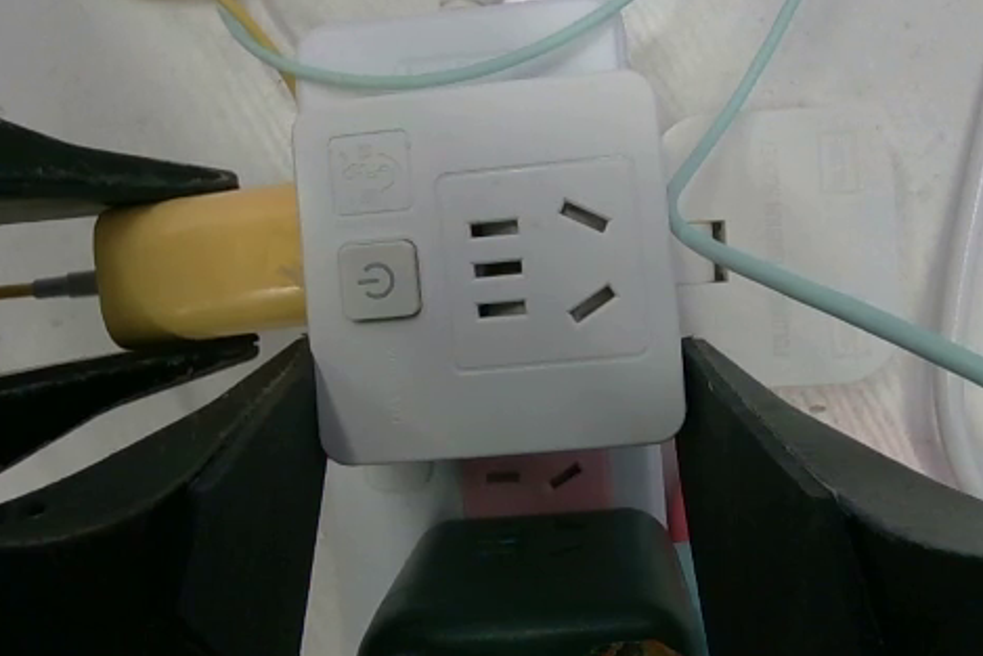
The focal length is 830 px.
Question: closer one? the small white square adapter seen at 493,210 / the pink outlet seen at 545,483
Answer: The small white square adapter.

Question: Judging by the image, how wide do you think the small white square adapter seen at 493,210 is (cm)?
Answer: 5.8 cm.

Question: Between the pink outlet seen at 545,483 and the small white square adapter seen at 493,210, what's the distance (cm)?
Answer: 8.1 cm.

